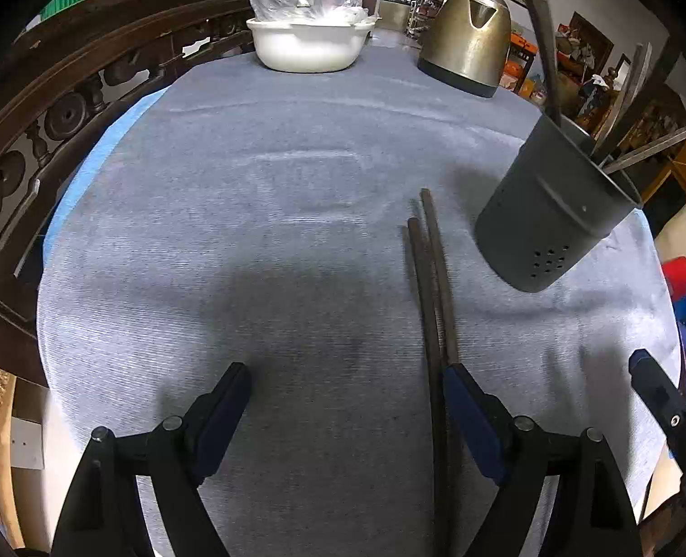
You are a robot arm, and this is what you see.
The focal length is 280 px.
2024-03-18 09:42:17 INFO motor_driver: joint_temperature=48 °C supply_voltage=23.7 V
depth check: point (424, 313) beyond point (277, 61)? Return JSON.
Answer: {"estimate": false}
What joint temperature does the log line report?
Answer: The log line reports a joint temperature of 48 °C.
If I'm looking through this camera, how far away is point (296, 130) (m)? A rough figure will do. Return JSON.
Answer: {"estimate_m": 0.22}
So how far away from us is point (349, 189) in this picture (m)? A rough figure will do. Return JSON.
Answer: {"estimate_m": 0.18}
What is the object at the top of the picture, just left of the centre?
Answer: A white bowl or basin.
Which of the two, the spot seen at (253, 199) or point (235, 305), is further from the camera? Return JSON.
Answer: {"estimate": "spot seen at (253, 199)"}
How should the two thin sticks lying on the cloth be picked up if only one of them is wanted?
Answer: Grip just one stick near an end where it is separated from the other, and lift it gently so that its neighbour is not dragged along.
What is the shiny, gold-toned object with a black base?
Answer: It appears to be a metal kettle or jug.
